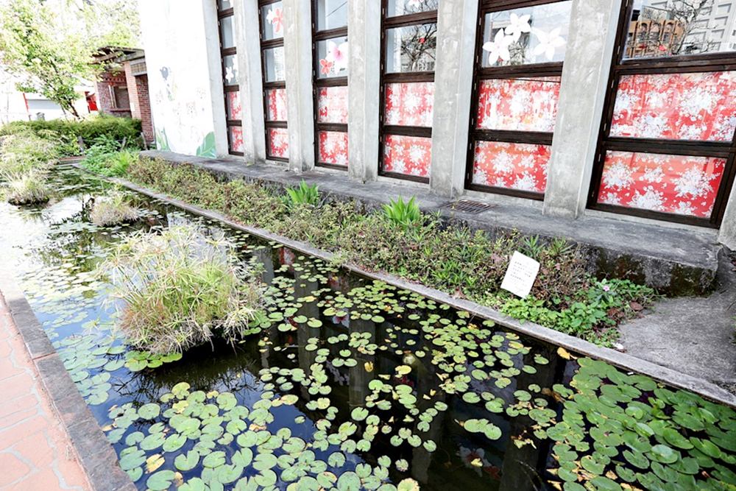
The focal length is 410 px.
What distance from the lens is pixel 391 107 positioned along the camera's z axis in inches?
273

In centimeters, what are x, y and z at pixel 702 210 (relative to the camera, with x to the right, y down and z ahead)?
(361, -37, 439)

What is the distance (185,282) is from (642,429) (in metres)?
3.46

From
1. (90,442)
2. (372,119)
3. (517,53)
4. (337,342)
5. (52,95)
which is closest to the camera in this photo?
(90,442)

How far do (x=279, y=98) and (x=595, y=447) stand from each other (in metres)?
8.81

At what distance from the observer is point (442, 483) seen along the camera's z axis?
2.22 m

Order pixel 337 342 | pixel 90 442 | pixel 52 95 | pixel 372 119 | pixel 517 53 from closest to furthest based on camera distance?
1. pixel 90 442
2. pixel 337 342
3. pixel 517 53
4. pixel 372 119
5. pixel 52 95

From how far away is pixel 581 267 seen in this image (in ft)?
13.3

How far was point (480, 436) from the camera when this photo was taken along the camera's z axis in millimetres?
2531

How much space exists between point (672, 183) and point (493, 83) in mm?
2510

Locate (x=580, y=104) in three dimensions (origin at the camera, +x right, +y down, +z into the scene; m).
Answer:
(2.39, -1.58, 4.58)

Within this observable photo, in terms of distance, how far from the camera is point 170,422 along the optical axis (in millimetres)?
2643

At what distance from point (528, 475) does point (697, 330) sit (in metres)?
2.22

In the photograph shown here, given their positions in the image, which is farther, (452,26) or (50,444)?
(452,26)

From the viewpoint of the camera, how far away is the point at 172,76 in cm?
1177

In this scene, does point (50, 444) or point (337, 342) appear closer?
point (50, 444)

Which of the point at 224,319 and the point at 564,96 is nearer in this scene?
the point at 224,319

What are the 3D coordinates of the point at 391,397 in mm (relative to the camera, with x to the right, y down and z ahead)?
(169, 1070, 2867)

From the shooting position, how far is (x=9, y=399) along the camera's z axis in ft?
9.01

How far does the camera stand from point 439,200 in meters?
5.86

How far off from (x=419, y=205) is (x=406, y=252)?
105 cm

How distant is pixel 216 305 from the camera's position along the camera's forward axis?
3576 mm

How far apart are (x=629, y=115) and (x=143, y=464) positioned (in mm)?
5602
